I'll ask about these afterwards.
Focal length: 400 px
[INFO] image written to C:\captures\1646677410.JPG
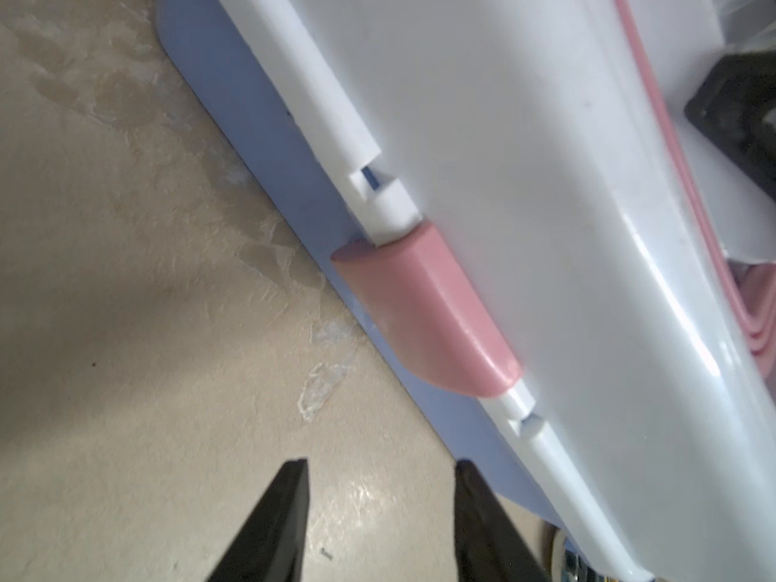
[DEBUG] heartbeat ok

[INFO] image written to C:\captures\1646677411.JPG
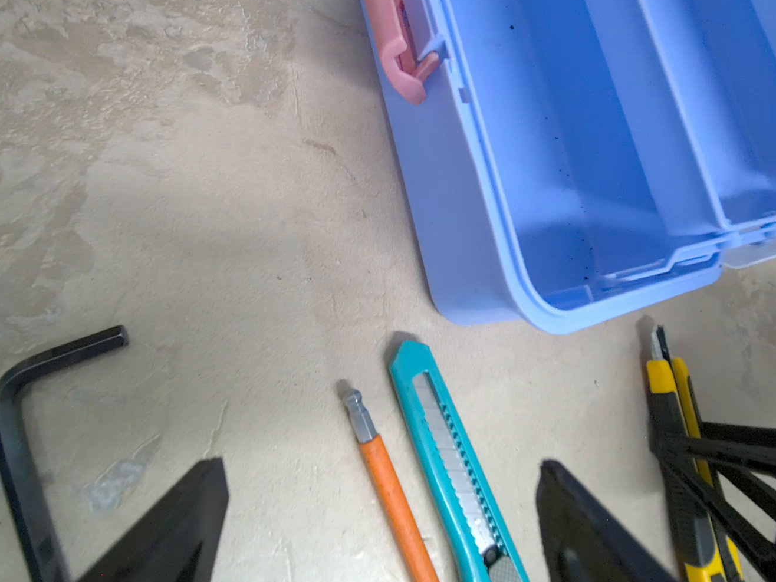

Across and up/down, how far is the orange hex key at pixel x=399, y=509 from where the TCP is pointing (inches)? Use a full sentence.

Aligning the claw with the orange hex key at pixel x=399, y=509 in the gripper's frame takes 0.4 inches to the right and 3.3 inches down.

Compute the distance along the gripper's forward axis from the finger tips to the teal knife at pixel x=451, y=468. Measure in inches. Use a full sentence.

To be level with the teal knife at pixel x=451, y=468, the gripper must still advance 2.6 inches.

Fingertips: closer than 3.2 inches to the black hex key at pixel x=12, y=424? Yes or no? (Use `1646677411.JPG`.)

no

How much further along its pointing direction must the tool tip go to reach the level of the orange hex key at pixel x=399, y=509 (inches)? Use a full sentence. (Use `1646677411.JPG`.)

Projected onto the approach axis, the distance from the fingertips to the orange hex key at pixel x=399, y=509 comes to 1.9 inches.

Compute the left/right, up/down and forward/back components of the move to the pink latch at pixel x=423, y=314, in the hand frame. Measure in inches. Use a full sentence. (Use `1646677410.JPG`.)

To touch the pink latch at pixel x=423, y=314, the robot must shift its gripper 0.5 inches to the right, 1.3 inches up and 0.8 inches forward.

